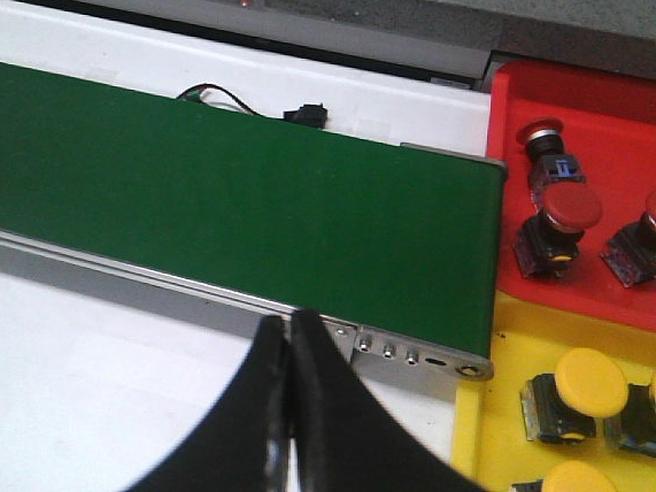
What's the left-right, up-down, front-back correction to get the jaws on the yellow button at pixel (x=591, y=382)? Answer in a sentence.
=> For the jaws to reach the yellow button at pixel (x=591, y=382), they need to travel 162mm right, 129mm down and 159mm forward.
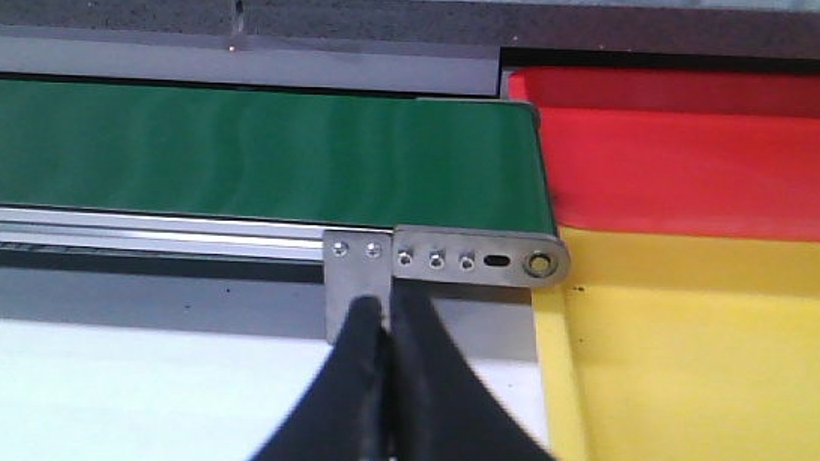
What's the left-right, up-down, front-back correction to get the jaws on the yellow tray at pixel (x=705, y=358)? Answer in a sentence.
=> For the jaws to reach the yellow tray at pixel (x=705, y=358), they need to travel 153mm right, 151mm down and 207mm forward.
